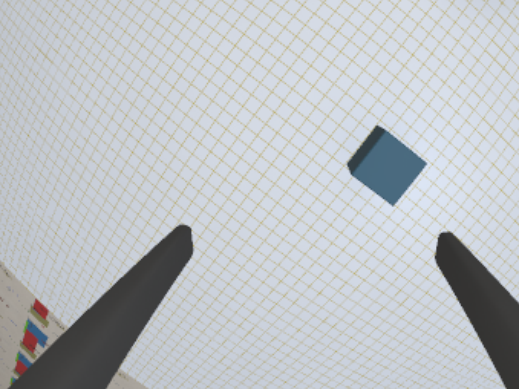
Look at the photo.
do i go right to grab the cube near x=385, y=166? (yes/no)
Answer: Yes
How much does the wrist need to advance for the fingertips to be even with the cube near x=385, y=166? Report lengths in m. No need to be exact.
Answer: 0.06 meters
